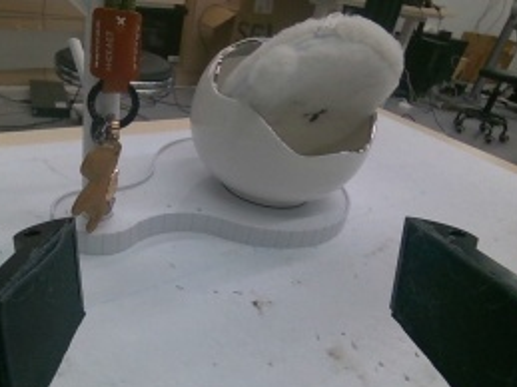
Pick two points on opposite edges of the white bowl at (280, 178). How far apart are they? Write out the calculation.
True size ~ 12.3 cm
Edges: (198, 84), (345, 180)
Apparent size = sqrt((345 - 198)**2 + (180 - 84)**2) = 176 px
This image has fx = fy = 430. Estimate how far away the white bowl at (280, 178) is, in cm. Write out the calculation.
Depth = focal length * true size / apparent size = 430 * 12.3 / 176 = 30.1 cm
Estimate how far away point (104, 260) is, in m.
0.265
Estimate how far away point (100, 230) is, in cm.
26.7
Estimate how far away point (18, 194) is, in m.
0.310
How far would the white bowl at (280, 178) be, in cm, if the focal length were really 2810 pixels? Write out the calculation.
Depth = focal length * true size / apparent size = 2810 * 12.3 / 176 = 196.4 cm
